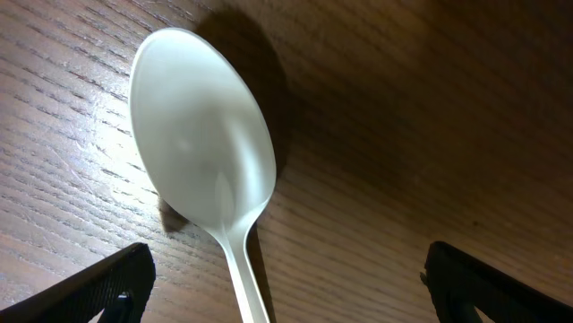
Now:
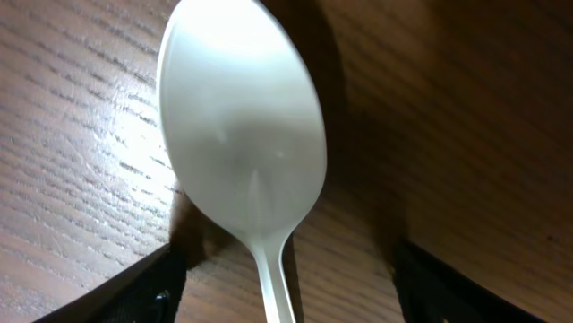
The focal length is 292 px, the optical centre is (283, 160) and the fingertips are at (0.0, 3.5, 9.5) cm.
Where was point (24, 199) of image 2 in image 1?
[16, 202]
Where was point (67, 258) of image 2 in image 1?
[56, 254]
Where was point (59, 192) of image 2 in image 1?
[47, 195]
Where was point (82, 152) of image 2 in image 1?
[67, 160]
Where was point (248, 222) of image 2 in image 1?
[214, 217]
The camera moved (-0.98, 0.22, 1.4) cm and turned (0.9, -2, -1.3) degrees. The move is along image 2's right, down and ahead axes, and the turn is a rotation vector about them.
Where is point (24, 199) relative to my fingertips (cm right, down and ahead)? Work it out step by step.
In image 1: (16, 202)
Lens distortion: small
Without the rotation = (16, 202) rotated by (-0.9, 2, 1.3) degrees = (33, 200)
Shift in x = 33 - 24 = 9 px, too small to triangulate
Depth ~ 8.8 cm
Right of the camera ~ -8.0 cm
Down from the camera ~ 1.2 cm
From the fingertips = (right, down, depth) - fingertips = (-8.0, 1.2, 8.8) - (0.0, 3.5, 9.5) = (-8.0, -2.3, -0.7) cm
Between the fingers? no
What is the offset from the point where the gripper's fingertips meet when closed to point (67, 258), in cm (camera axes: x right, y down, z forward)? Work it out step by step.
In image 1: (56, 254)
Lens distortion: small
Without the rotation = (56, 254) rotated by (-0.9, 2, 1.3) degrees = (69, 252)
Shift in y = 252 - 258 = -6 px, too small to triangulate
Depth ~ 9.8 cm
Right of the camera ~ -7.4 cm
Down from the camera ~ 3.4 cm
From the fingertips = (right, down, depth) - fingertips = (-7.4, 3.4, 9.8) - (0.0, 3.5, 9.5) = (-7.4, -0.1, 0.3) cm
Between the fingers? no
